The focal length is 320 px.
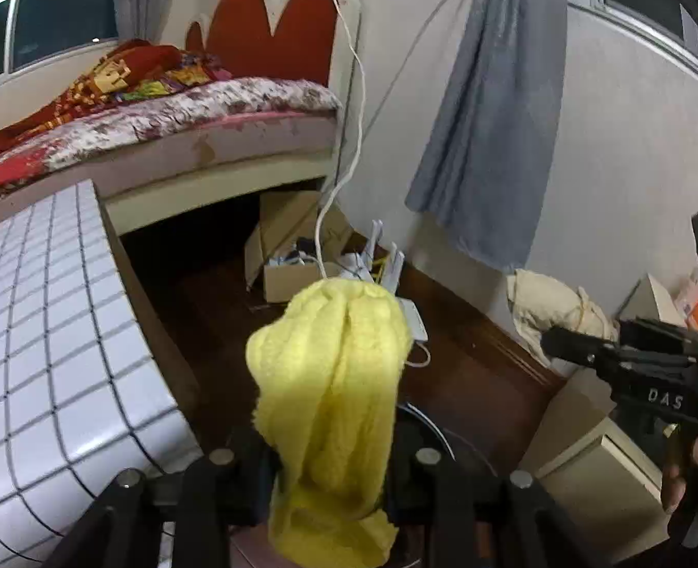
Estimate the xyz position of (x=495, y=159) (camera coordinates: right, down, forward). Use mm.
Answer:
(273, -233, 508)

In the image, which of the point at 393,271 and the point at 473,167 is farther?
the point at 393,271

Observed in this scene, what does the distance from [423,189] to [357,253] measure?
465 millimetres

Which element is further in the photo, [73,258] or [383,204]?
[383,204]

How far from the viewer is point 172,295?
0.818 m

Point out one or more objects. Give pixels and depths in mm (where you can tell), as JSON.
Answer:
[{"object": "yellow cloth", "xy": [333, 386], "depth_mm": 79}, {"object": "checked cloth", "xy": [24, 376]}]

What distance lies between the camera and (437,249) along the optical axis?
89.2 centimetres

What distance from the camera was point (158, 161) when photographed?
1.839ft

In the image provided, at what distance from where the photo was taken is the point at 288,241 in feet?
3.338

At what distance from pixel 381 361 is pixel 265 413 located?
36 mm

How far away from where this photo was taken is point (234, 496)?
60 millimetres

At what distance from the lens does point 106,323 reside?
0.567 ft

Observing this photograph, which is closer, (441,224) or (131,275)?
(131,275)

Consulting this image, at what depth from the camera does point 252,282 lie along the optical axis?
0.854 metres

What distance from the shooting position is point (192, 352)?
26.66 inches

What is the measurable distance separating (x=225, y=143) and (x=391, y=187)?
49.2cm

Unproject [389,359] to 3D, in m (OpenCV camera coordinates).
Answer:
(0.011, 0.020, 0.081)

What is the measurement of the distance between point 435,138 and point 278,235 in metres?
0.593
